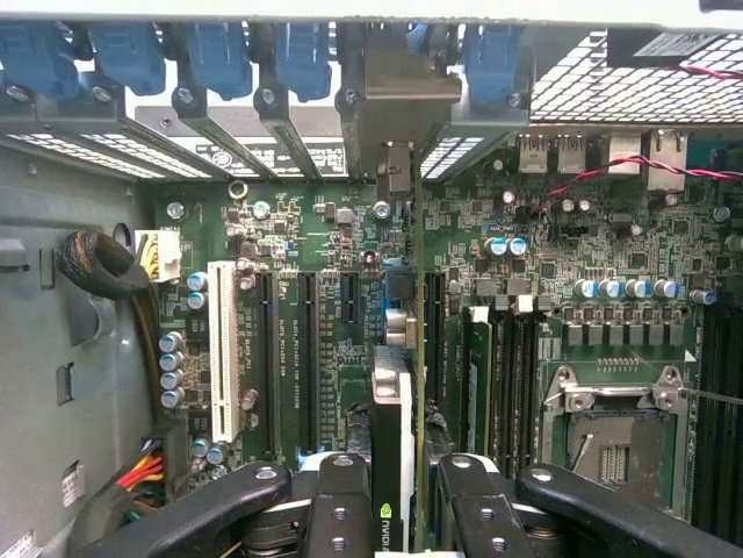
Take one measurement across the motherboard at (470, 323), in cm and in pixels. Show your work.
Actual span ≈ 27.4 cm
Edge pixels: (160, 305), (702, 338)
Span in the image = √((702 − 160)² + (338 − 305)²) = 543 px
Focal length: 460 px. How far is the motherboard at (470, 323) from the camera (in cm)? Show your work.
Depth = focal length × actual span / span in the image = 460 × 27.4 / 543 = 23.2 cm
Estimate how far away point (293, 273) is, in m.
0.224
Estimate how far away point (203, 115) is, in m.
0.115
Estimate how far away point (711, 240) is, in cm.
22.8
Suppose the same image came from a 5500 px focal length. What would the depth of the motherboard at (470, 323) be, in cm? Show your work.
Depth = focal length × actual span / span in the image = 5500 × 27.4 / 543 = 277.5 cm
